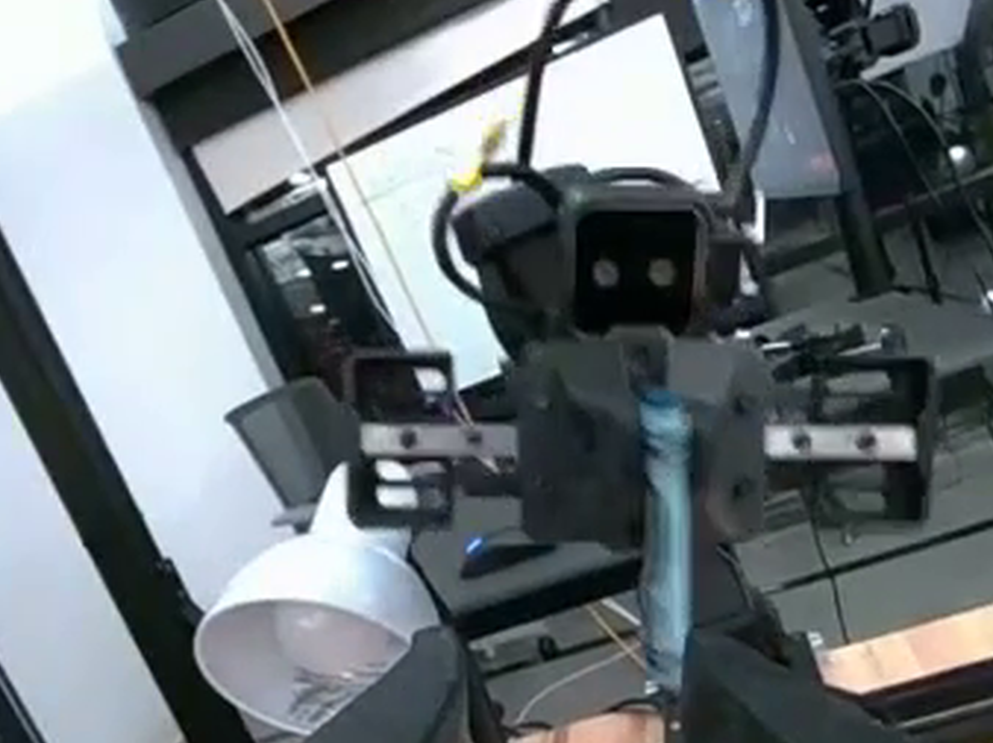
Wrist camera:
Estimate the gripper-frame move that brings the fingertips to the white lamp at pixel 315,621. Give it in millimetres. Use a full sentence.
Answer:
Using the gripper's own axes, the move from the fingertips to the white lamp at pixel 315,621 is 106 mm left, 172 mm down and 343 mm forward.
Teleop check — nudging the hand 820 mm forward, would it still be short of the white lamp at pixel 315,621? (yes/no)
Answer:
No
